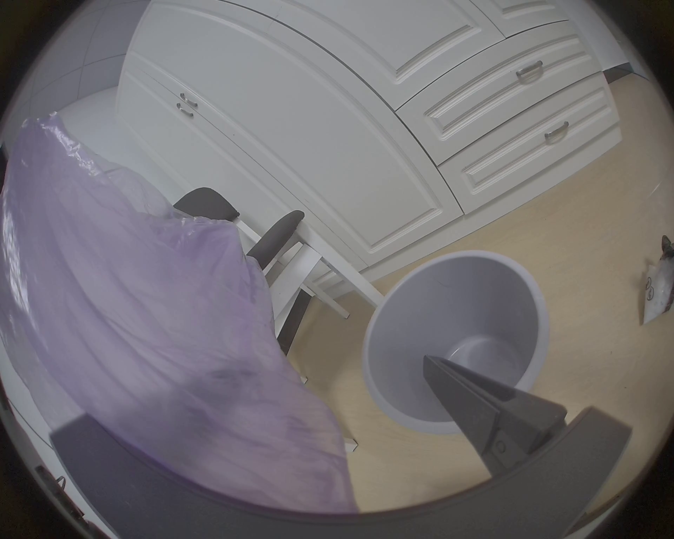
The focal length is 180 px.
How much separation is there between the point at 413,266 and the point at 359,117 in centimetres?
53.1

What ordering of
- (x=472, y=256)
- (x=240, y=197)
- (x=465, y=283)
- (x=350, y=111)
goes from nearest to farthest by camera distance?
(x=472, y=256) < (x=465, y=283) < (x=350, y=111) < (x=240, y=197)

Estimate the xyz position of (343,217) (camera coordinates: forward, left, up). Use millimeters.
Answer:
(614, -22, 181)

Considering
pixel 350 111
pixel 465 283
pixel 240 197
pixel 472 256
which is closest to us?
pixel 472 256

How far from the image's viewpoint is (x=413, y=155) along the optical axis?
422mm

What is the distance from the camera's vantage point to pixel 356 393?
1.532 feet

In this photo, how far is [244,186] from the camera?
0.609 m

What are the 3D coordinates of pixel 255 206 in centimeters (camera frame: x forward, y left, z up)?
(66.3, 32.4, 25.3)

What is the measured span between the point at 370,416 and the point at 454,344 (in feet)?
0.915

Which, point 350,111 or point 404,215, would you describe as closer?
point 350,111

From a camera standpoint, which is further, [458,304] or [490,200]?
[490,200]

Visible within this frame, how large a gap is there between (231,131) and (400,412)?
803 millimetres

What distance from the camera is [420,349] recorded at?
309 millimetres

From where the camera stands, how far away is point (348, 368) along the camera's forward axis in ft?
1.840

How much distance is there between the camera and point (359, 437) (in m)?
0.355

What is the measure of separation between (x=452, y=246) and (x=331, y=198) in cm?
44.9

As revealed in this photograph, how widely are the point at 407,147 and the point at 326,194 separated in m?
0.283

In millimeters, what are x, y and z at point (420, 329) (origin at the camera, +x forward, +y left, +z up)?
(307, -153, -109)

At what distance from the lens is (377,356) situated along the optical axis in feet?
0.818

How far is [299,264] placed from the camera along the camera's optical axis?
0.307 m

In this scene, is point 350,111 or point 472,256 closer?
point 472,256

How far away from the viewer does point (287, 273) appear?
0.975 feet

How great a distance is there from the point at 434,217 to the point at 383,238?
18.8 cm
